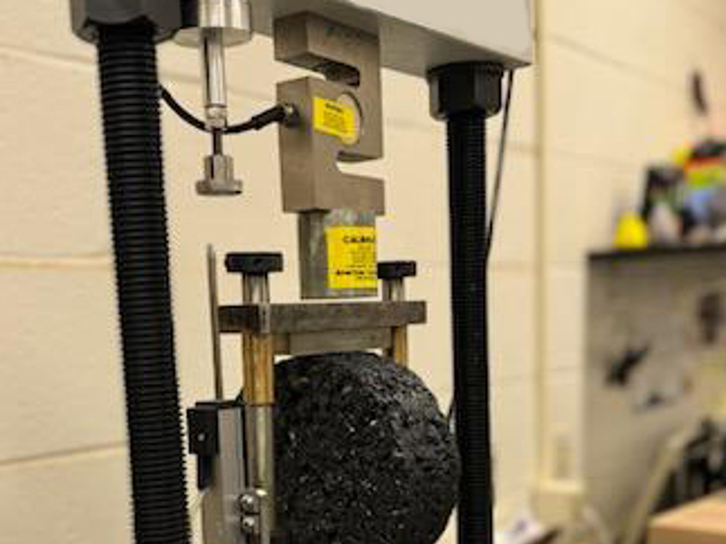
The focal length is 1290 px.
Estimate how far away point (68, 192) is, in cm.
117.8
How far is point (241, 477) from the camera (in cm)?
82.2
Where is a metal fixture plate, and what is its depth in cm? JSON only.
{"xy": [320, 318], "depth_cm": 85.4}
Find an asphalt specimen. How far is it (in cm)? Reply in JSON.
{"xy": [358, 468], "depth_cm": 83.0}
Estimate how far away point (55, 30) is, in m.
1.155
